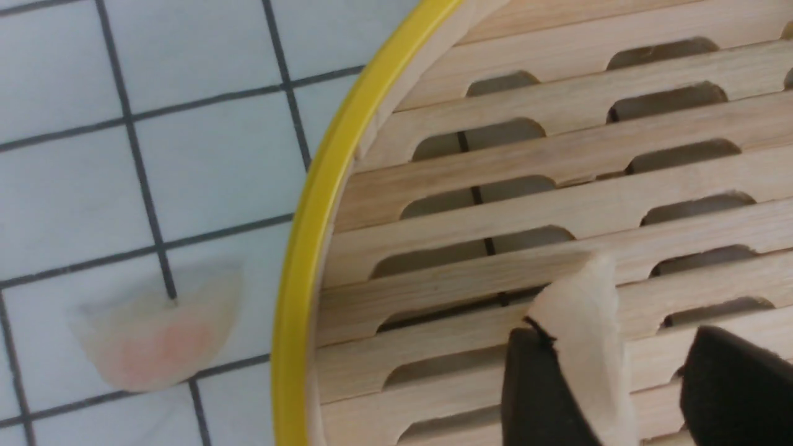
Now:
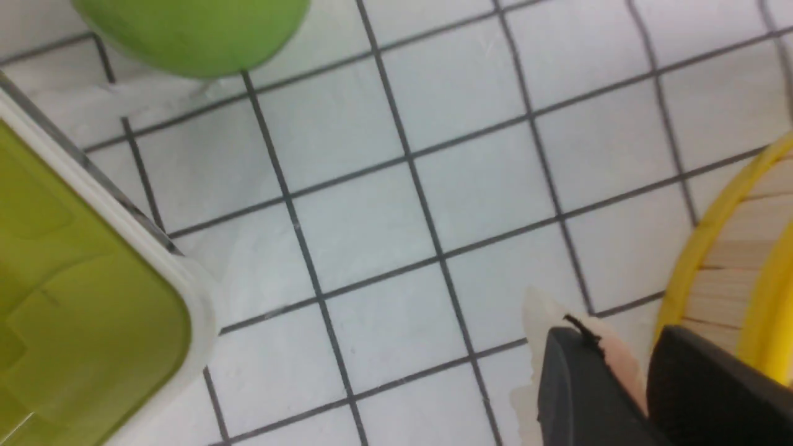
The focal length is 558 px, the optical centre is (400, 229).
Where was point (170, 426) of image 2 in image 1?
out of view
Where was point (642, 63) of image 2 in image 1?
out of view
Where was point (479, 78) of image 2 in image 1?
out of view
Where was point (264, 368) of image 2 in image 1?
out of view
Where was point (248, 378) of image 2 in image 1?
out of view
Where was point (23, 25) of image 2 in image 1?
out of view
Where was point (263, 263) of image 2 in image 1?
out of view
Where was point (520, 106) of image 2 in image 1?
out of view
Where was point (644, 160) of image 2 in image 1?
hidden
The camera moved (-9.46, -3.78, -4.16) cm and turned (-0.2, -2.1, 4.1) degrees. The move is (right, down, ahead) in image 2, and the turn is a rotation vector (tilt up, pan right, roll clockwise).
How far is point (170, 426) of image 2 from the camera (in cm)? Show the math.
In image 1: out of view, so can't triangulate
Depth ≈ 21.8 cm
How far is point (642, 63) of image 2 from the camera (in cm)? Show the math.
In image 1: out of view, so can't triangulate
Depth ≈ 23.0 cm
